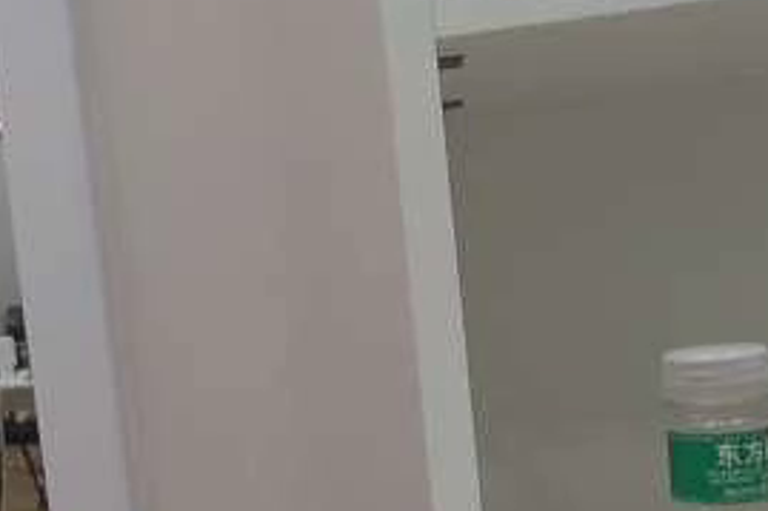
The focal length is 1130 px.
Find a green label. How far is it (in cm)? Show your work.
Location: (715, 466)
Opposite edges: (723, 433), (726, 505)
Apparent size = sqrt((726 - 723)^2 + (505 - 433)^2) = 72 px
Actual size: about 2.7 cm
Distance from the camera = focal length * actual size / apparent size = 1130 * 2.7 / 72 = 42.4 cm
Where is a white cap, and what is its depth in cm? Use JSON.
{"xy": [703, 378], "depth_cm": 41.9}
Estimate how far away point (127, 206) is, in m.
0.684
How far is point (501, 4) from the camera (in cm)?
39.5
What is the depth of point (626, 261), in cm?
62.5
